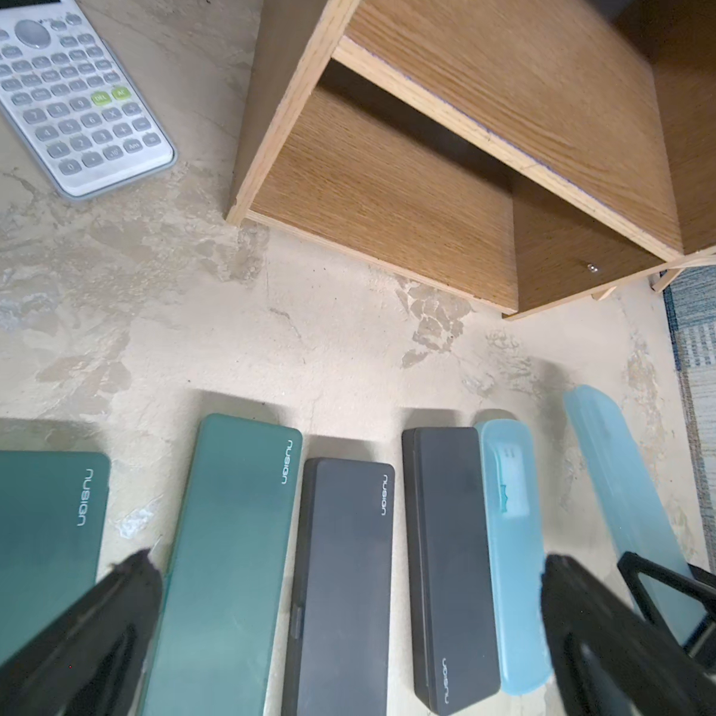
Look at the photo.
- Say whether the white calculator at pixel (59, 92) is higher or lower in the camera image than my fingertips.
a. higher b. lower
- a
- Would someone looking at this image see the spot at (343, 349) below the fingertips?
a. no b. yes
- a
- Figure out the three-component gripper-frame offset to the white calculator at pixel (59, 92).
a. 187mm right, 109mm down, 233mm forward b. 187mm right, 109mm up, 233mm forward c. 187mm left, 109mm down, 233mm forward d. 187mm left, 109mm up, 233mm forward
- d
